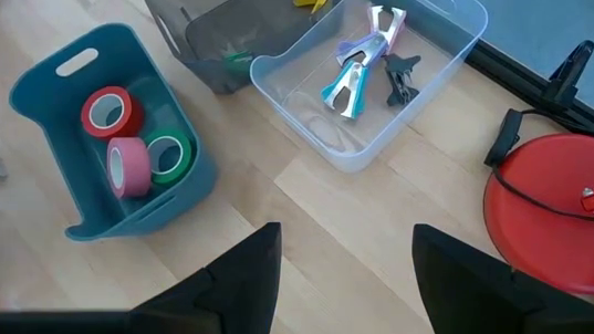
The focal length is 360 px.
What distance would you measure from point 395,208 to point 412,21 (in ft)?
0.69

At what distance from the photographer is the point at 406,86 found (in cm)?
38.1

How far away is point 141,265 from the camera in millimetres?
383

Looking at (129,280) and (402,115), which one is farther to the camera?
(129,280)

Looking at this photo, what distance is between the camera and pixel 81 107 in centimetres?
43.1

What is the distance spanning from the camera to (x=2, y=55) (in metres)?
0.51

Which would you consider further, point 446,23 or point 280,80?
point 280,80

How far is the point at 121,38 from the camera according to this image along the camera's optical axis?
0.40m

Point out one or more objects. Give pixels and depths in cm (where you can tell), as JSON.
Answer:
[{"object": "blue bin", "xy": [41, 102], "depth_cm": 39.8}, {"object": "clear box", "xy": [440, 24]}]

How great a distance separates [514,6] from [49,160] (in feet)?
5.20

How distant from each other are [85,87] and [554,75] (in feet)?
1.71

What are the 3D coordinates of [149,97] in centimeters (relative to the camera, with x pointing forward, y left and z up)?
(44.2, 17.5, 8.2)

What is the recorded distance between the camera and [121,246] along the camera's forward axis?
39.4 centimetres

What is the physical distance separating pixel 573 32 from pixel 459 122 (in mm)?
1324

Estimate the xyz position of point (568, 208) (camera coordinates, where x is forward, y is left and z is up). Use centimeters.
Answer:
(30.2, -24.1, -3.7)

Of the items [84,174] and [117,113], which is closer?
[84,174]

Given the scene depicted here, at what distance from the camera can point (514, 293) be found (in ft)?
0.20

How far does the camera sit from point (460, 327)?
0.07m
